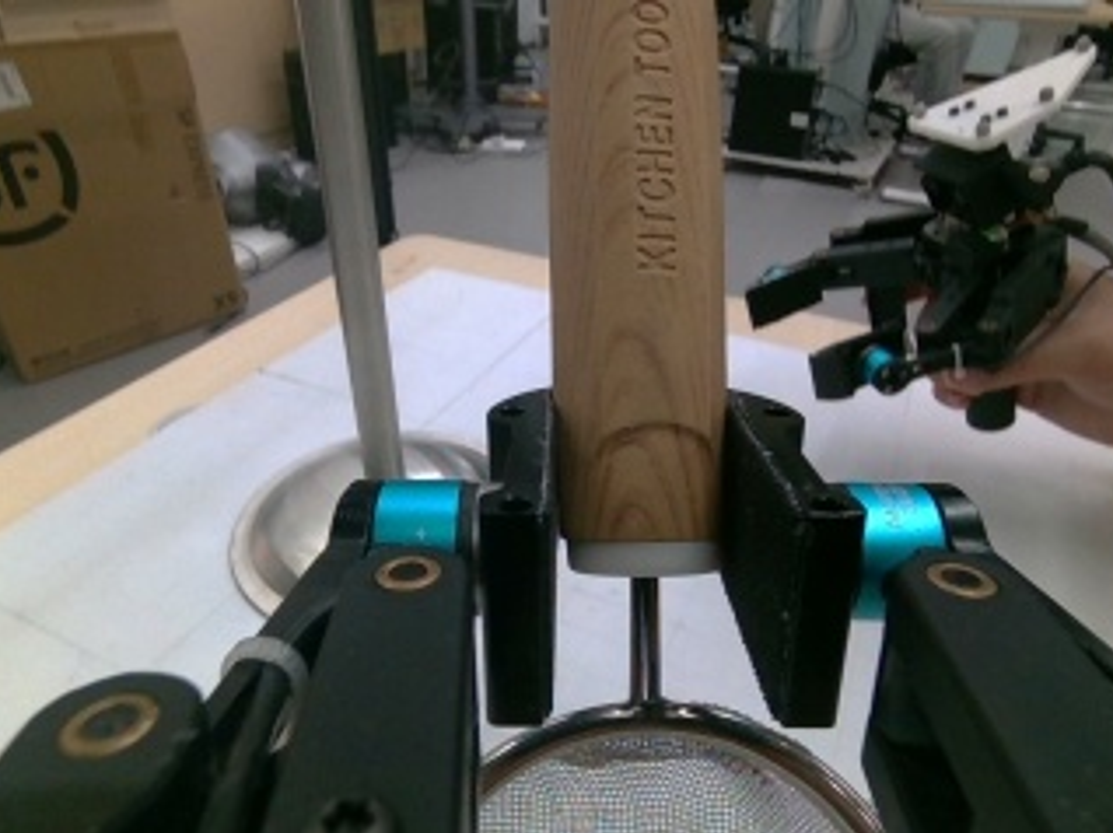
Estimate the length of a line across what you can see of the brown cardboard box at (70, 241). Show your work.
Physical size ≈ 65.5 cm
Endpoints: (22, 46), (99, 359)
Size in the image = √((99 − 22)² + (359 − 46)²) = 322 px
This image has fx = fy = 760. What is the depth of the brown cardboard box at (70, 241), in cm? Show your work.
Distance from the camera = focal length × physical size ÷ size in the image = 760 × 65.5 ÷ 322 = 154.6 cm
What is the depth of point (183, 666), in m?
0.299
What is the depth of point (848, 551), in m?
0.075
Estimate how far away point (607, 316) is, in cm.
9.6
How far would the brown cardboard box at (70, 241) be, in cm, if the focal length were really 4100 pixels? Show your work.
Distance from the camera = focal length × physical size ÷ size in the image = 4100 × 65.5 ÷ 322 = 834.0 cm
